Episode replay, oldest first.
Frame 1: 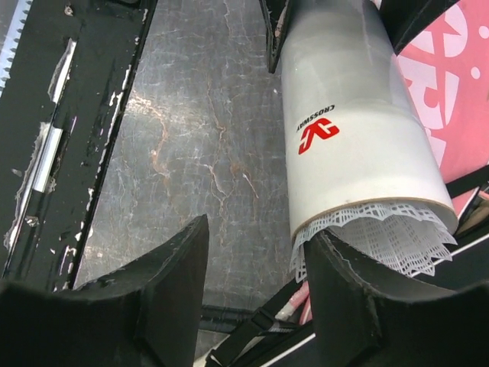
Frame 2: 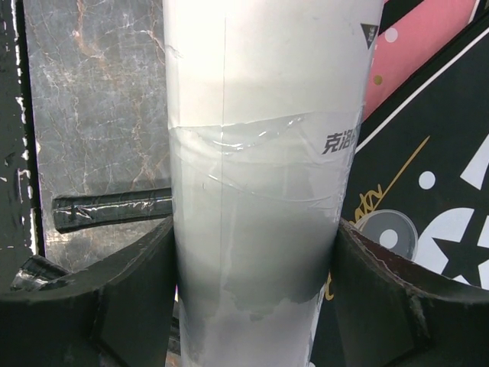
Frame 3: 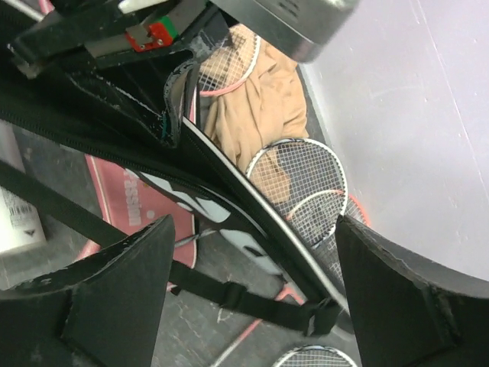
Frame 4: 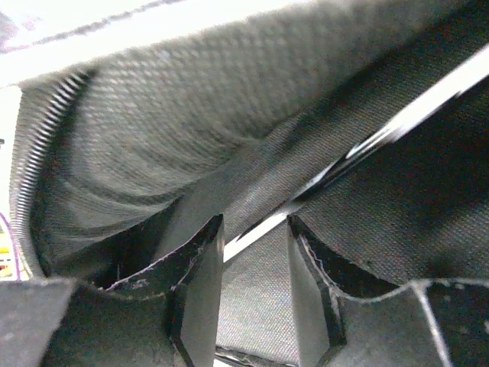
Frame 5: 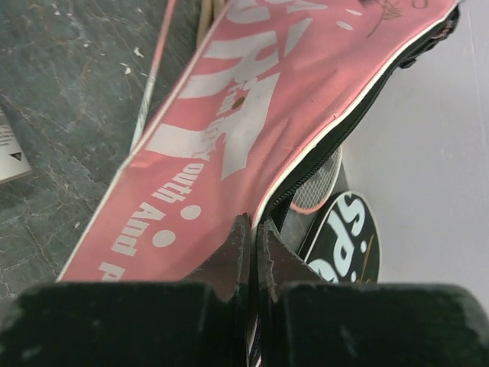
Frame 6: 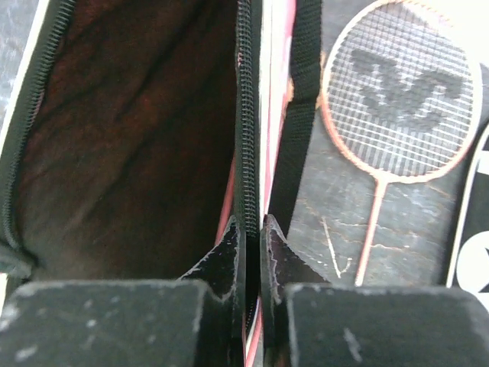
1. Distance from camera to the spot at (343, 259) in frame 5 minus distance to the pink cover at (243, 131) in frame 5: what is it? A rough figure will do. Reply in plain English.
From the camera, the spot at (343, 259) in frame 5 is more distant than the pink cover at (243, 131) in frame 5 by 36 cm.
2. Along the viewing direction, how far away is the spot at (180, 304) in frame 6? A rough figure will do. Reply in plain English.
The spot at (180, 304) in frame 6 lies at roughly 3 cm from the camera.
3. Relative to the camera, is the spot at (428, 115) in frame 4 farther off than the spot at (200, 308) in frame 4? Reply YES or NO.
YES
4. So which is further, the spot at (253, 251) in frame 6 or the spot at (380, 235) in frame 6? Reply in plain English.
In terms of distance to the camera, between the spot at (253, 251) in frame 6 and the spot at (380, 235) in frame 6 the larger belongs to the spot at (380, 235) in frame 6.
